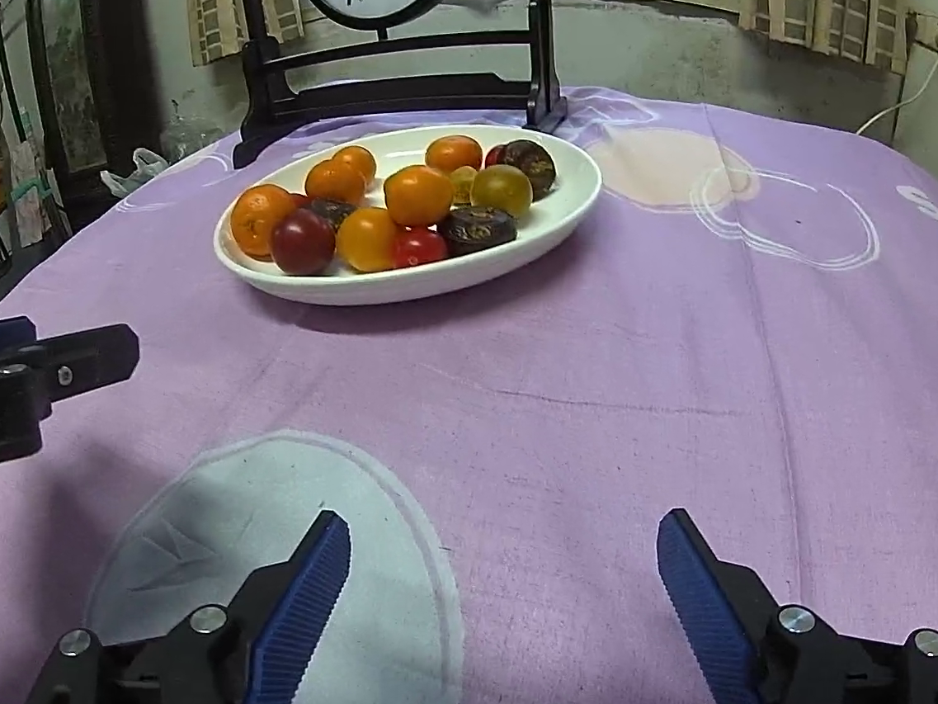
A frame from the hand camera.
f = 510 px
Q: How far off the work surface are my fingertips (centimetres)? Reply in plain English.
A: To bring its tips level with the work surface, the hand must descend 3.5 cm.
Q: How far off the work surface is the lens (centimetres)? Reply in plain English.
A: The camera is 15.2 cm above the work surface.
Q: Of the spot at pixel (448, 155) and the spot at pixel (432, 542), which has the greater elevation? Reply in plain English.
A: The one that's higher is the spot at pixel (448, 155).
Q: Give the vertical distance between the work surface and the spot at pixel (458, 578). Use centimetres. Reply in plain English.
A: The spot at pixel (458, 578) is 0.0 cm above the work surface.
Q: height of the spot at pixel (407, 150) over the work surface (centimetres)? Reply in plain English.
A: The spot at pixel (407, 150) is 1.7 cm above the work surface.
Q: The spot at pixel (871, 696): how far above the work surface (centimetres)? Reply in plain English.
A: Relative to the work surface, the height of the spot at pixel (871, 696) is 7.5 cm.
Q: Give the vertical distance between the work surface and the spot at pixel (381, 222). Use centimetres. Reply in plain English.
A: The spot at pixel (381, 222) is 3.7 cm above the work surface.
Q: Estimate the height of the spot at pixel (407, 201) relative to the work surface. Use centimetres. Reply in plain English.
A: Relative to the work surface, the height of the spot at pixel (407, 201) is 4.9 cm.
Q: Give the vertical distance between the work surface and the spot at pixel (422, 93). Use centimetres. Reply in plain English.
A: Relative to the work surface, the height of the spot at pixel (422, 93) is 4.2 cm.
